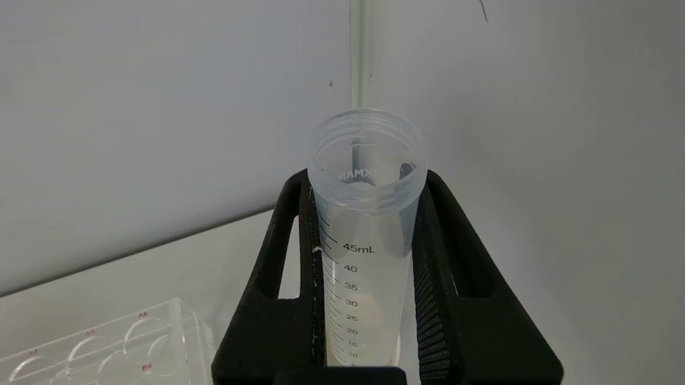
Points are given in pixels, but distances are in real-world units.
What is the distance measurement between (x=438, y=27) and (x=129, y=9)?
0.592 ft

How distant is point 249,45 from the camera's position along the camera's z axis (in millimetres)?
276

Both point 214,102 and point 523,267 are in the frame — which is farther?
point 214,102

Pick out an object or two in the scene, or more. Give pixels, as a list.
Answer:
- empty clear tube [364,239]

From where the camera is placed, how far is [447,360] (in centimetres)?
9.6

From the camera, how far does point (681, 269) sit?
128 millimetres

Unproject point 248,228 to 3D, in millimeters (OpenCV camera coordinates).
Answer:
(-95, 36, 390)

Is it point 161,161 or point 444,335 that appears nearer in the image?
point 444,335

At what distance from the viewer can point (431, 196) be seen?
15.2 centimetres

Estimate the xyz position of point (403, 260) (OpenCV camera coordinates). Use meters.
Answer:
(0.026, 0.029, 0.164)

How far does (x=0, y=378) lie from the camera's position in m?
0.249

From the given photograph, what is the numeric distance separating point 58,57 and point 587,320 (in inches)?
12.67

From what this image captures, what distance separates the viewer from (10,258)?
334 mm

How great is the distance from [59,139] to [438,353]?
0.294m

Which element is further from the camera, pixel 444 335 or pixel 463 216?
pixel 463 216

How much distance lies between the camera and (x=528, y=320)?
0.103 m

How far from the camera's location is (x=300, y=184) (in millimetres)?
166

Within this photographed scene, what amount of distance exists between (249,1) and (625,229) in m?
0.242
